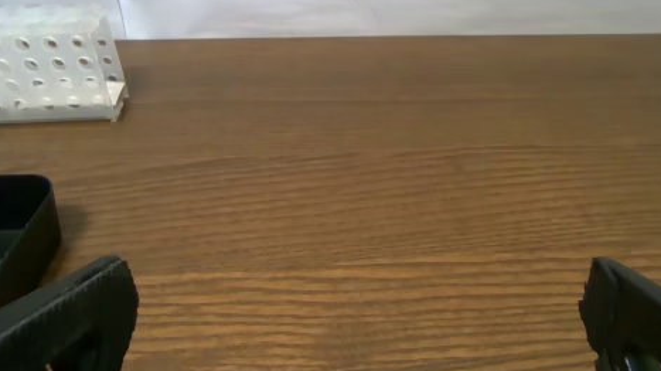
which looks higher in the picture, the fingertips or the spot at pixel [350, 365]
the fingertips
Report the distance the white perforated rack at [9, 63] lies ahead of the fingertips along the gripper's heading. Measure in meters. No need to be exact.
0.28
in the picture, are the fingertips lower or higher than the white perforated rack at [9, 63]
lower
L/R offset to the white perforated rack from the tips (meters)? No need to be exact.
left by 0.32
